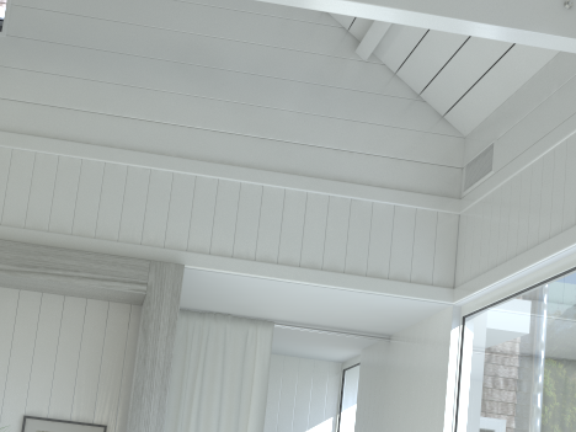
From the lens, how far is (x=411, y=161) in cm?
676

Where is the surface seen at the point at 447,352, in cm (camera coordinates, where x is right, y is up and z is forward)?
(96, -83, 656)

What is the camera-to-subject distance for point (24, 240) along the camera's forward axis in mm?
6177

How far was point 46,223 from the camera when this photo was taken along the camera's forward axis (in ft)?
20.5

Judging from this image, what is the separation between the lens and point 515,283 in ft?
19.1

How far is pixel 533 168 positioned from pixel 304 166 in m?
1.49

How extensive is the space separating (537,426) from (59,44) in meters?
3.51

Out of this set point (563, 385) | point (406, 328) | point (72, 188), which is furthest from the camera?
point (406, 328)

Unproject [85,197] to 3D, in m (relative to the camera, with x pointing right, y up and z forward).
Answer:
(-1.19, 0.11, 6.33)

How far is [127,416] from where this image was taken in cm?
640

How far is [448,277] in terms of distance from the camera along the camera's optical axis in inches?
261

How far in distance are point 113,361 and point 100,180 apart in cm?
109

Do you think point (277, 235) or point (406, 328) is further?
point (406, 328)

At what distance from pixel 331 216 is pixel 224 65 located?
1.12 meters

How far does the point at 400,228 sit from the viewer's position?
6.65 meters

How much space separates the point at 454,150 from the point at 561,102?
56.4 inches

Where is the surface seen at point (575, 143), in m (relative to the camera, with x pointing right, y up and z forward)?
(1.34, 0.33, 5.21)

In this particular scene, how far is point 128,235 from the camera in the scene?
632 cm

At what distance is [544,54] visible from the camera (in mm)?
5681

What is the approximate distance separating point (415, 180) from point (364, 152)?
355mm

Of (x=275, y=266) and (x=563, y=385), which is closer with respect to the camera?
(x=563, y=385)

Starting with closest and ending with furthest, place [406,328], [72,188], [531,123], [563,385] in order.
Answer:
[563,385] < [531,123] < [72,188] < [406,328]

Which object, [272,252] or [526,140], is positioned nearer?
[526,140]
